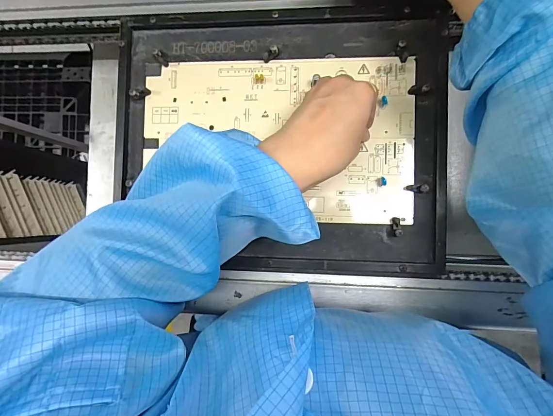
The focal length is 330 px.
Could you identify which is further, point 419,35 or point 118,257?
point 419,35

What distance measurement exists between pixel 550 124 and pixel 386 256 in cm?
17.9

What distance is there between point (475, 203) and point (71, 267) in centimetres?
32.9

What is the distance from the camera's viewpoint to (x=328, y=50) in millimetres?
353

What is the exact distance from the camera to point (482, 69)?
242mm

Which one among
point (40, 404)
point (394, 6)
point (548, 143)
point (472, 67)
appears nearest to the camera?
point (40, 404)

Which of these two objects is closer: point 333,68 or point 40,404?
point 40,404

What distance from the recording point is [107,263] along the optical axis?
9.17 inches

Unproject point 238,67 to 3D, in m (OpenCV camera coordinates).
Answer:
(-0.041, -0.152, 0.363)

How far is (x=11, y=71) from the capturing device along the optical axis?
984 mm

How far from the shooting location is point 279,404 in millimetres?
164

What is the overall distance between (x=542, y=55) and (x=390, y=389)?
8.95 inches

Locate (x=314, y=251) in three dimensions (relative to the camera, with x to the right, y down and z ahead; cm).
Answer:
(4.1, 4.6, 35.5)

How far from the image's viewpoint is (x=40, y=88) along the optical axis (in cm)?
99.7

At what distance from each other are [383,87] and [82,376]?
0.355m

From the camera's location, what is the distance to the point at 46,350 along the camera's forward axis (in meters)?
0.191

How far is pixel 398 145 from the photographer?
1.132 ft

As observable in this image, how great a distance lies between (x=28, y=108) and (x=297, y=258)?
1065mm

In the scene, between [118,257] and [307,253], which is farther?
[307,253]

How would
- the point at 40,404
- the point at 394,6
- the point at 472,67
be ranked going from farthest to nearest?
1. the point at 394,6
2. the point at 472,67
3. the point at 40,404

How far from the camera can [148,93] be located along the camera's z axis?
14.61 inches

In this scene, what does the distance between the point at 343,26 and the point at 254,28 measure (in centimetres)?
9.4

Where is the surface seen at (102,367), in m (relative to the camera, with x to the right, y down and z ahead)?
(-0.113, 0.103, 0.217)
